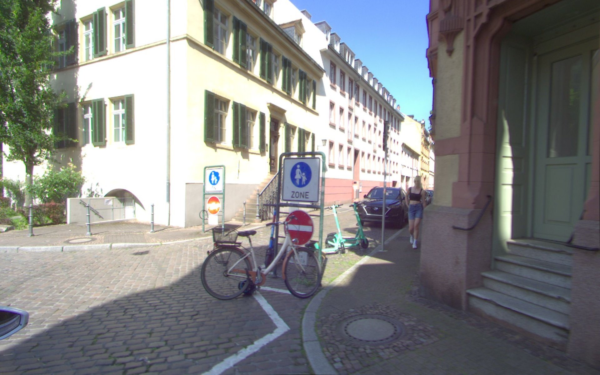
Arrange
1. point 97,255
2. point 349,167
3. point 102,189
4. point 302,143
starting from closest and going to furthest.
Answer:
point 97,255
point 102,189
point 302,143
point 349,167

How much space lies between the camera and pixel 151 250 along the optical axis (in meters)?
7.81

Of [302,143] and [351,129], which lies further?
[351,129]

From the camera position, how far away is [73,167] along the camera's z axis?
13.8 metres

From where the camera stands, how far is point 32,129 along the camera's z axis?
470 inches

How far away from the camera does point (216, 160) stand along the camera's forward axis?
39.9ft

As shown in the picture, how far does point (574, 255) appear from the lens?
314 centimetres

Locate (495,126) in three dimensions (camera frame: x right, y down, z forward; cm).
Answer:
(226, -74, 354)

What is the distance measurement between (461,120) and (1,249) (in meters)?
10.4

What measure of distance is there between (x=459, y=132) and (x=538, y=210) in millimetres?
1369

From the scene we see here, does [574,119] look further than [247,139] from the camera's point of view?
No

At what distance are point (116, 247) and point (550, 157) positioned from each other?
362 inches

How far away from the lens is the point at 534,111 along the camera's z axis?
3798mm

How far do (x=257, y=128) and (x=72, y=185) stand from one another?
7.83 m

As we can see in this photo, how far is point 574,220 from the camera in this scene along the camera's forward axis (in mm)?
3508

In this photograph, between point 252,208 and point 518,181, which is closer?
point 518,181

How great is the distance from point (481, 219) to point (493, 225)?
8.9 inches

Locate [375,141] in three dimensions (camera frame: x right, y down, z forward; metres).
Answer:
(8.42, -5.59, 34.34)

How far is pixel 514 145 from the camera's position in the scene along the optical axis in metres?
3.72

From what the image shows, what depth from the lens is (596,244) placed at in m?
2.42

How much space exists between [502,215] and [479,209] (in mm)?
420

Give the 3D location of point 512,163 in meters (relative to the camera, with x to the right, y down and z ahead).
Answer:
(2.56, -0.34, 3.70)

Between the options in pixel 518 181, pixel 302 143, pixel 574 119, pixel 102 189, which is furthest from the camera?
pixel 302 143
